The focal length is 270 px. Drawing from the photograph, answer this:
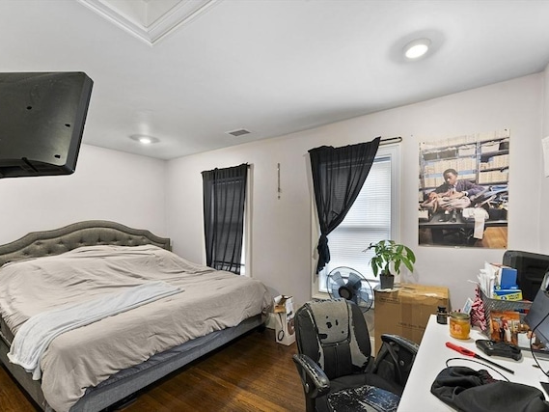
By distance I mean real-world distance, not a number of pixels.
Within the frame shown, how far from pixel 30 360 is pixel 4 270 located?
159 cm

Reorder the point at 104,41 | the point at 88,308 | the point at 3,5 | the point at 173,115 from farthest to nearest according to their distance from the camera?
the point at 173,115
the point at 88,308
the point at 104,41
the point at 3,5

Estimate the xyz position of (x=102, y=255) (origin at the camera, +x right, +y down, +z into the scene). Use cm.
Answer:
(-208, 59, 325)

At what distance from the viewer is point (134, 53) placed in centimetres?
176

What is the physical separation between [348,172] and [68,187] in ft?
11.5

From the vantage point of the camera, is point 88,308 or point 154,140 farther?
point 154,140

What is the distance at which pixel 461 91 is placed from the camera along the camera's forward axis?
7.64ft

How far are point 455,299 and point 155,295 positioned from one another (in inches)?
104

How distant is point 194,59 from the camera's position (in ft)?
5.99

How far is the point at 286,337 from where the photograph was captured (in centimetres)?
298

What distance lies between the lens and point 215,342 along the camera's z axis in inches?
105

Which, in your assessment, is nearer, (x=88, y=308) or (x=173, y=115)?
(x=88, y=308)

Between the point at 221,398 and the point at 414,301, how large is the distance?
169 centimetres

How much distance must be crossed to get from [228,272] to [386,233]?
204 cm

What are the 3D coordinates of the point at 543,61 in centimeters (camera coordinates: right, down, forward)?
(186, -100, 190)

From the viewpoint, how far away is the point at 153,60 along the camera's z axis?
6.01ft

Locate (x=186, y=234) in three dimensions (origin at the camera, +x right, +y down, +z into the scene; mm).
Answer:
(-1443, 473, 4414)

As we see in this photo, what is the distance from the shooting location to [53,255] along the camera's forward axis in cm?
323

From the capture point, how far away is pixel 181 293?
8.73ft

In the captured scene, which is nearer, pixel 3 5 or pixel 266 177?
pixel 3 5

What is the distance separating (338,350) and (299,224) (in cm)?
173

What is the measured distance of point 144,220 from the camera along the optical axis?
434 centimetres

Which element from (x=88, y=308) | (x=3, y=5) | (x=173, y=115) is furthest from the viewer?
(x=173, y=115)
